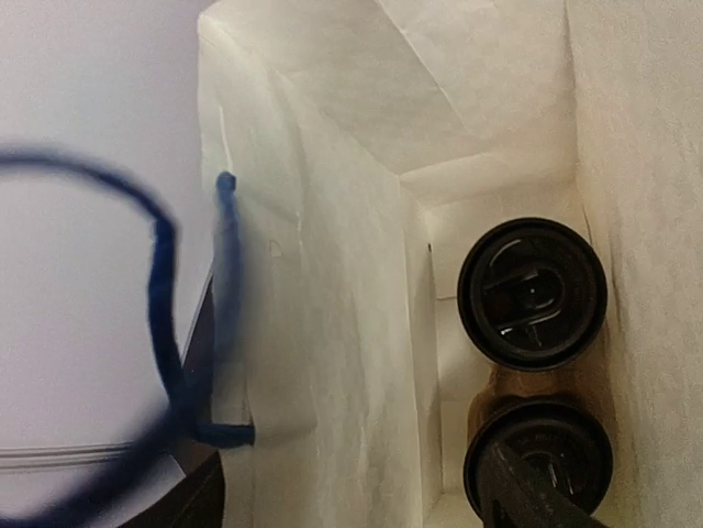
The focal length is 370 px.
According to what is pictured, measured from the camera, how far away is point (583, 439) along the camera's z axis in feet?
0.538

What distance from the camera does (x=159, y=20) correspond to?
37.1 centimetres

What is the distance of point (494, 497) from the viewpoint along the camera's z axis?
81 millimetres
